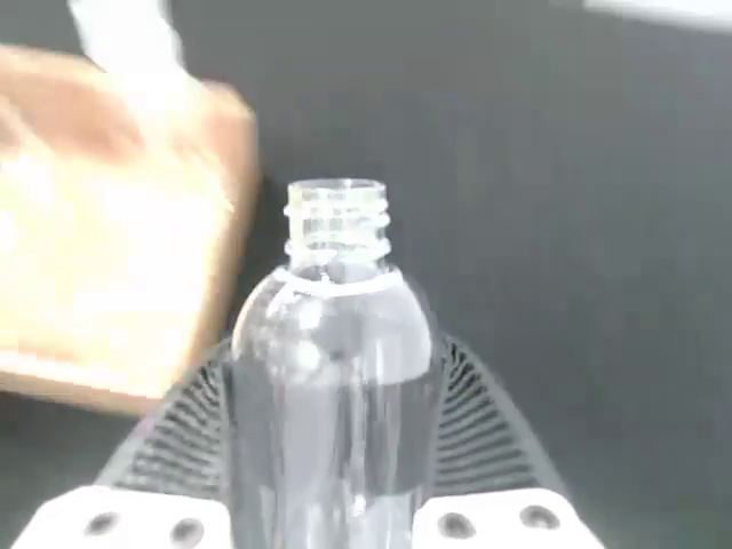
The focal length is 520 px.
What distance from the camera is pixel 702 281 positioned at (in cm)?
30.5

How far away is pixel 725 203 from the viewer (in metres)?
0.333

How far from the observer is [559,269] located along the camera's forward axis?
30.2cm

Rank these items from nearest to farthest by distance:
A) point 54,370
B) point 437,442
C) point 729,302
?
point 437,442, point 54,370, point 729,302

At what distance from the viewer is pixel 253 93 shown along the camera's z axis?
34.2 centimetres

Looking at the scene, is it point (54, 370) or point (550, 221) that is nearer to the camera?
point (54, 370)

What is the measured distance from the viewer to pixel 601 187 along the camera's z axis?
33.1 centimetres

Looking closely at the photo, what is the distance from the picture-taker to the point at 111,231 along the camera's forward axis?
0.946ft

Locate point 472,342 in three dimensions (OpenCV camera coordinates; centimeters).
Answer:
(6.1, 3.9, 27.8)

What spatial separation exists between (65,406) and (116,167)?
138 mm

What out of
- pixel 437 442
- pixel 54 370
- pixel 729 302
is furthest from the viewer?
pixel 729 302

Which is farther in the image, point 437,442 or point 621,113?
point 621,113

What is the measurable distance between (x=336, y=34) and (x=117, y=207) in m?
0.195

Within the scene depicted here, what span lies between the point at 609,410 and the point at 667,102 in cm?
23.4

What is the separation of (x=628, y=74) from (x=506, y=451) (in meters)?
0.376

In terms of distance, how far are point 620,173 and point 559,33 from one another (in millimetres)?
128

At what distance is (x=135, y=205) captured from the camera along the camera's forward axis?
0.972 feet

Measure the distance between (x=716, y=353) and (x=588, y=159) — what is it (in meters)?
0.138

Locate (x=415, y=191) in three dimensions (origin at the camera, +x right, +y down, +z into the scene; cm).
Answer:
(3.5, -4.8, 31.8)

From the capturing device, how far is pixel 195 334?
227 mm

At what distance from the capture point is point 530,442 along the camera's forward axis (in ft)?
0.301

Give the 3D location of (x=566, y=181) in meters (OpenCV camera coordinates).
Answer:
(0.132, -0.056, 0.331)
